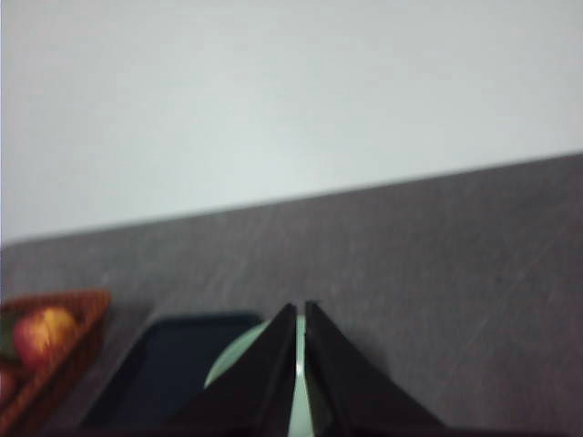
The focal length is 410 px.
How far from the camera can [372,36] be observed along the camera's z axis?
24.76 inches

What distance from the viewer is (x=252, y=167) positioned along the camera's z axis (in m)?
0.771

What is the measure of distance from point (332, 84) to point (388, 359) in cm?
44.5

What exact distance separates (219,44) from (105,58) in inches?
8.20

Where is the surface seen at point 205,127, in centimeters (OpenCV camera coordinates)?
(-17.0, -16.2, 74.7)

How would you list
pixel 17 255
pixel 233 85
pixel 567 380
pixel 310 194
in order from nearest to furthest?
pixel 567 380 → pixel 233 85 → pixel 310 194 → pixel 17 255

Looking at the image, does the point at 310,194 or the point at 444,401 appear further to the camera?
the point at 310,194

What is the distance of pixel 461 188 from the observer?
0.657m

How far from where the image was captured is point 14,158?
0.847 metres

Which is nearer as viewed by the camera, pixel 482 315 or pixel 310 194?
pixel 482 315

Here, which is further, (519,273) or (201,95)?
(201,95)

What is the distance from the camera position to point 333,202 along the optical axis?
0.728 metres

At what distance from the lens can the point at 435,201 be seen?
0.643 metres

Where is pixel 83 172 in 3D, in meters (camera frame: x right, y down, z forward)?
(-0.437, -0.091, 0.838)

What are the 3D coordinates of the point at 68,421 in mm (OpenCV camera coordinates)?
(-246, 218, 441)

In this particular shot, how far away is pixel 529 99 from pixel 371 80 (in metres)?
0.243

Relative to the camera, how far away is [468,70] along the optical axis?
62.9 centimetres

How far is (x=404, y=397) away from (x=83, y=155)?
2.880ft

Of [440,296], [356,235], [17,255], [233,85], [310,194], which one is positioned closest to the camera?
[440,296]

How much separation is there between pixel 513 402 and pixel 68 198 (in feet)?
2.874

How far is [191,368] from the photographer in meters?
0.461

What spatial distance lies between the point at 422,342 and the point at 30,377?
45.9 cm

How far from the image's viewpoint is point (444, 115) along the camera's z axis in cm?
66.7
